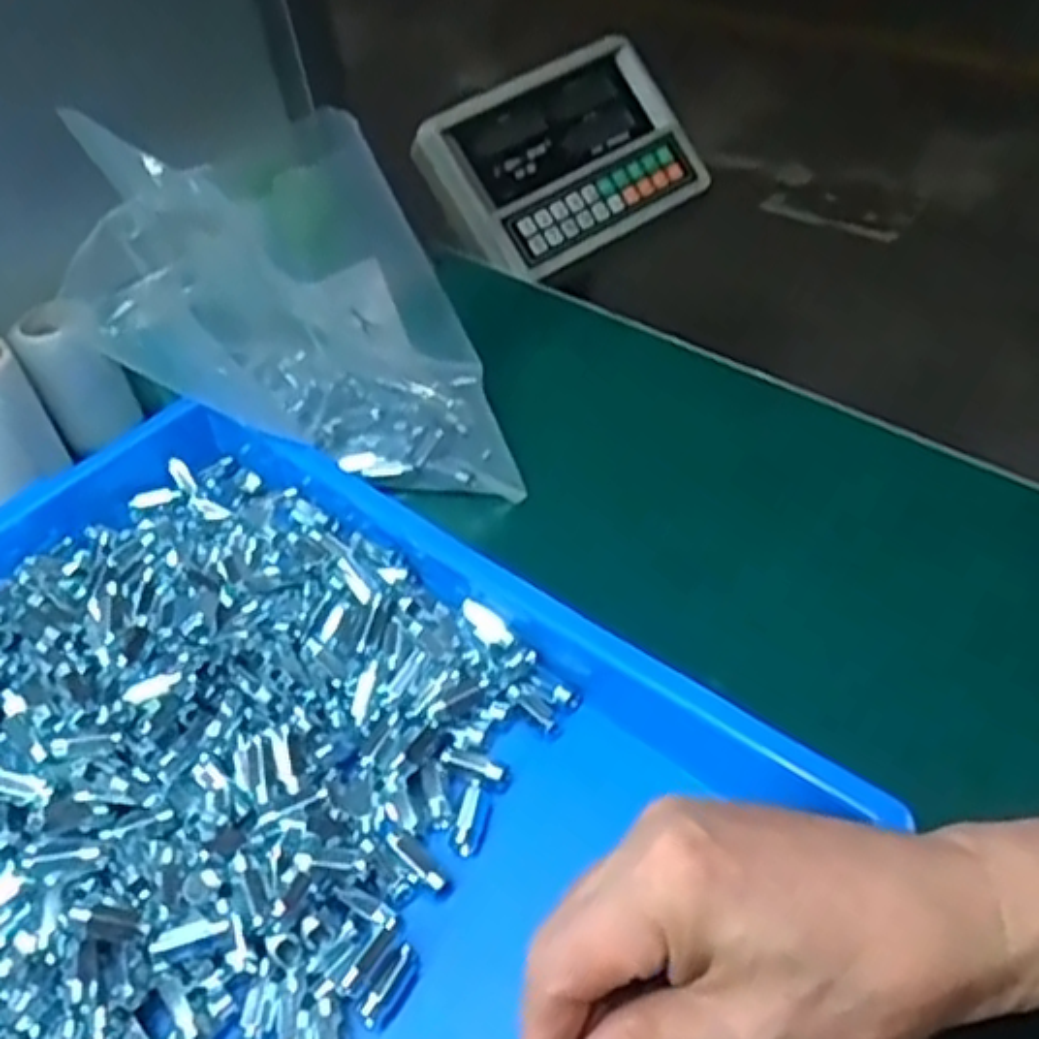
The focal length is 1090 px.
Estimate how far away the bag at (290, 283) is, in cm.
54.9
